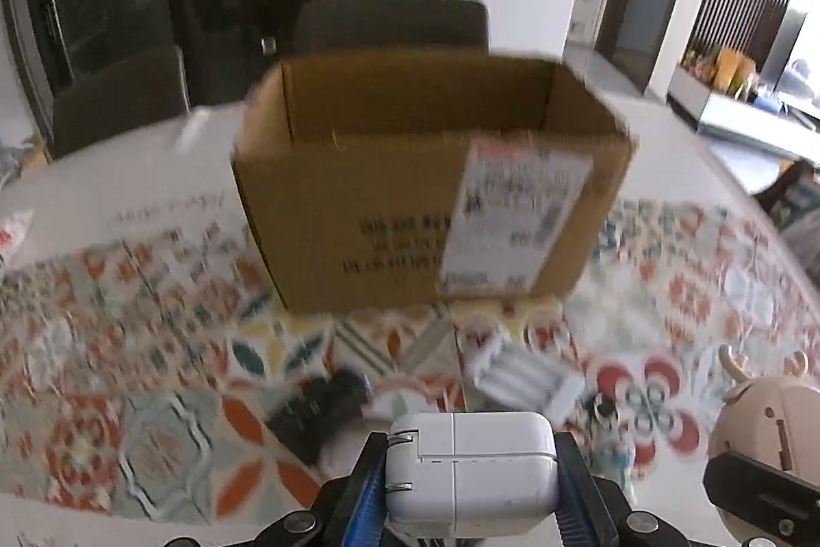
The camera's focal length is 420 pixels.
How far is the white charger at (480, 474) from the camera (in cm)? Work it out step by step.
True size ≈ 4.3 cm
Endpoints: (384, 476), (556, 473)
Apparent size = √((556 - 384)² + (476 - 473)²) = 172 px
Depth = focal length × true size / apparent size = 420 × 4.3 / 172 = 10.5 cm
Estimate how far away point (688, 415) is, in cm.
29.8
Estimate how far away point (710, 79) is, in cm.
182.6
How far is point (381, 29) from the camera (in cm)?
61.2
